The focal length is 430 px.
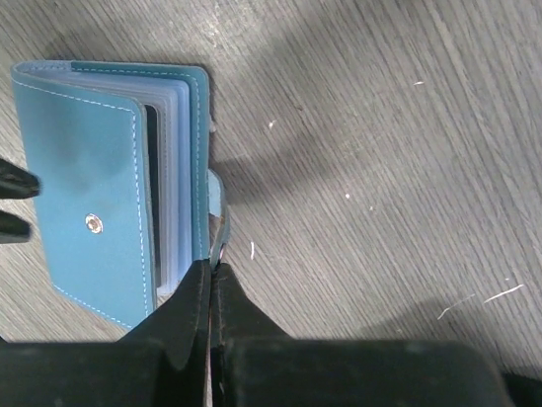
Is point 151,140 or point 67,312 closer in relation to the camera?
point 151,140

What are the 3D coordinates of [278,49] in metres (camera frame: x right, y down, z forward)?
(0.002, -0.057, 0.162)

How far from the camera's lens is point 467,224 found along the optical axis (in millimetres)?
190

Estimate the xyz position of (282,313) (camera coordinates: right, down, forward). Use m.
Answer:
(0.006, 0.057, 0.220)

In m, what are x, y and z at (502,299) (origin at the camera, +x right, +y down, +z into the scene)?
(0.104, 0.044, 0.205)

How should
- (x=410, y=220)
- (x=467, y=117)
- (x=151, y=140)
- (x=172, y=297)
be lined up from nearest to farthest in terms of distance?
(x=172, y=297) → (x=151, y=140) → (x=467, y=117) → (x=410, y=220)

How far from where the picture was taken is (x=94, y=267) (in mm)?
167

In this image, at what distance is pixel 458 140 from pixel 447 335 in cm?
9.9

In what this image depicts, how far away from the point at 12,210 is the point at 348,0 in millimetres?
172

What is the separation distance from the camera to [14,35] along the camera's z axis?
0.164 metres

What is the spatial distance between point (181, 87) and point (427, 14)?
89 mm

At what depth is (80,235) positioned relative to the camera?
16.2 cm

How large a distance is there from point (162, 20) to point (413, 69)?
3.71 inches

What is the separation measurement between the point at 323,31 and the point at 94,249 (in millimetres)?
119

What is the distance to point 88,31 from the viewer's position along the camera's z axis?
16.2 centimetres

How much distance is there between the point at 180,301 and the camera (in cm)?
10.0

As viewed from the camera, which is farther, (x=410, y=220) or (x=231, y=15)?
(x=410, y=220)

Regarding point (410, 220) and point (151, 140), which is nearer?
point (151, 140)

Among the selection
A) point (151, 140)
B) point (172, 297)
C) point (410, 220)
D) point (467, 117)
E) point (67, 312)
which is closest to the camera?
point (172, 297)

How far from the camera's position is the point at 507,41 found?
0.157 meters

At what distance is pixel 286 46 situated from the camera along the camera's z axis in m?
0.162

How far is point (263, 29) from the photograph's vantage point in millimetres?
159

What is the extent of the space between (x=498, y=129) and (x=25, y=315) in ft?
0.843
